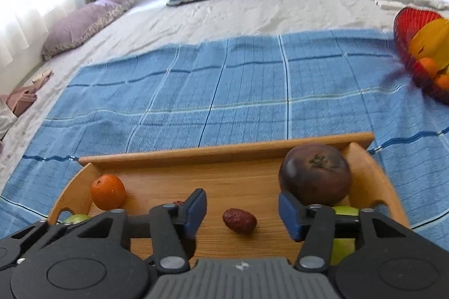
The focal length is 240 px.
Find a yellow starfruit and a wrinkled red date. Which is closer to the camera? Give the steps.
Yellow starfruit: pixel (435, 41), depth: about 27.5 cm
Wrinkled red date: pixel (240, 220), depth: about 19.5 cm
Depths: 19.5 < 27.5
Answer: wrinkled red date
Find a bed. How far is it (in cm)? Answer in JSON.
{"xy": [278, 12], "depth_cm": 61.1}
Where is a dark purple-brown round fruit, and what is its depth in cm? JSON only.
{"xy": [315, 173], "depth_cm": 18.5}
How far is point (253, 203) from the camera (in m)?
0.223
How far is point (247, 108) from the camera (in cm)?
32.8
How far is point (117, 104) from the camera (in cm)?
38.9
